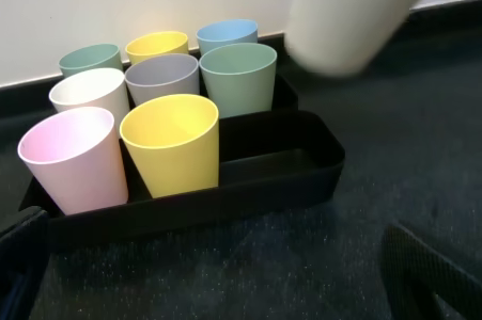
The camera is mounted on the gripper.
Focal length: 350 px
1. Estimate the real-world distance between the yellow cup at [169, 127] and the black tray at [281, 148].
11.4 centimetres
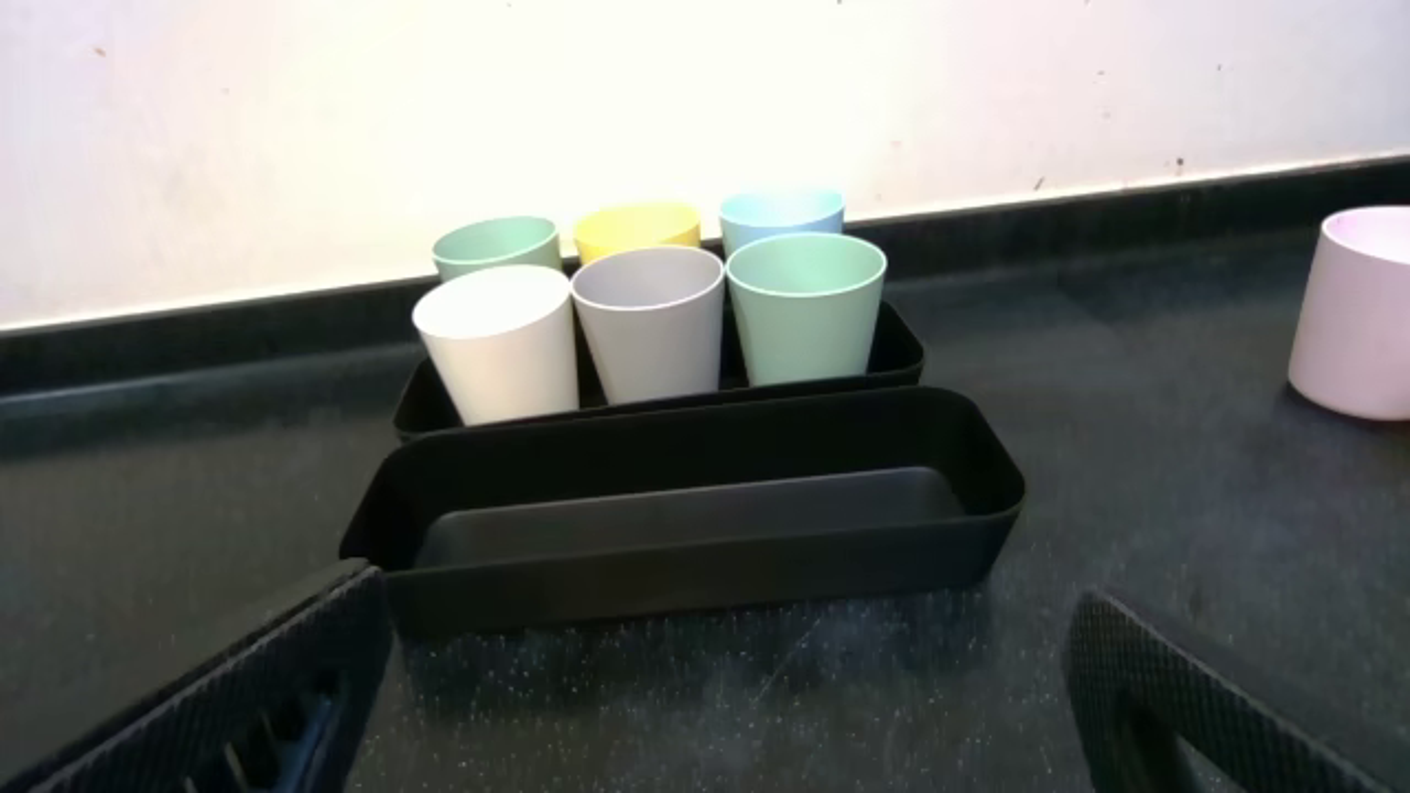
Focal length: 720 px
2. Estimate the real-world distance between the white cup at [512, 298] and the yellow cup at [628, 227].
8.5 centimetres
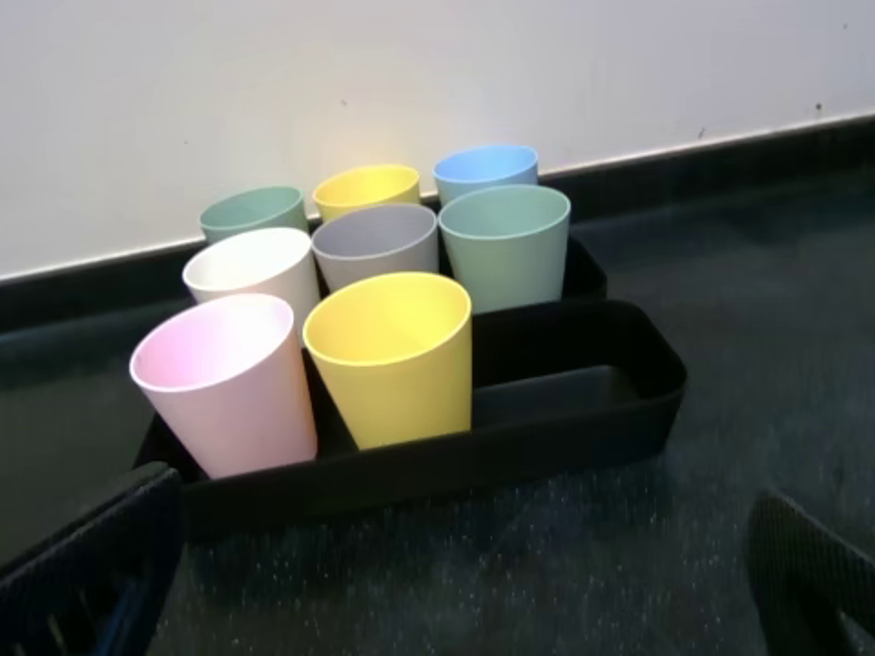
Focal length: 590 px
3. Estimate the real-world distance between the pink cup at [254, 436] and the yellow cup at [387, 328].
8.0 centimetres
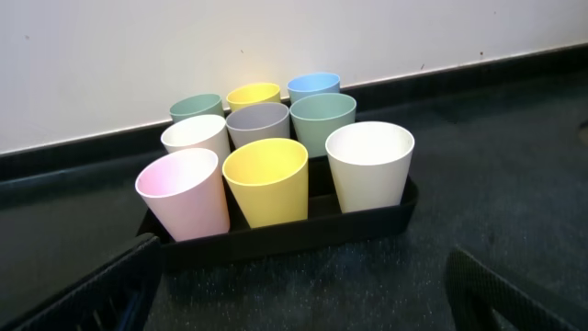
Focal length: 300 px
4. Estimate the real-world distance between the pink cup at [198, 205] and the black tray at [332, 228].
11.8 centimetres
